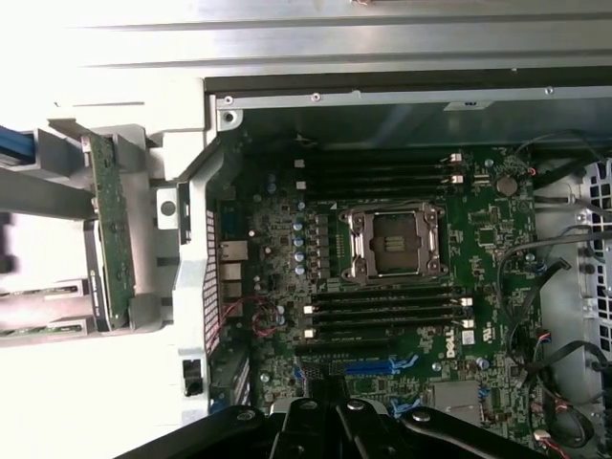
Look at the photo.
Query: Say the depth of the green board near 114,239. [centimetres] Leave out the unit.
Result: 31.6
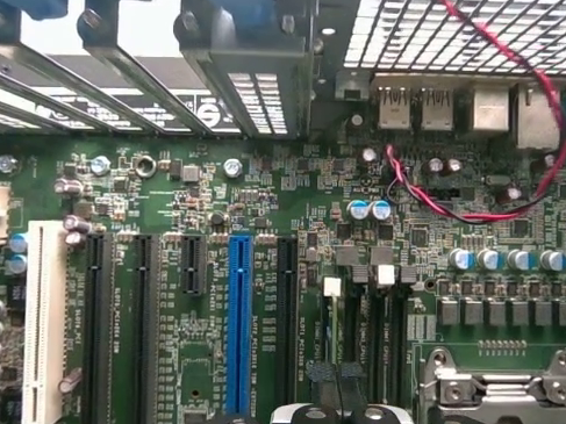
Query: Say the depth of the green motherboard near 292,220. [centimetres] Leave out the unit.
Result: 20.5
